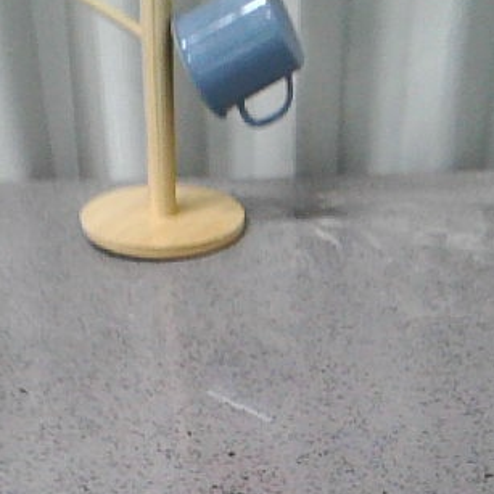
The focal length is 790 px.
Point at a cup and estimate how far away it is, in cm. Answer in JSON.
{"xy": [238, 44], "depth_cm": 51.1}
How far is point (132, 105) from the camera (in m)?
0.708
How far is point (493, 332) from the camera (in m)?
0.462
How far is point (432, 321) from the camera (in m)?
0.479
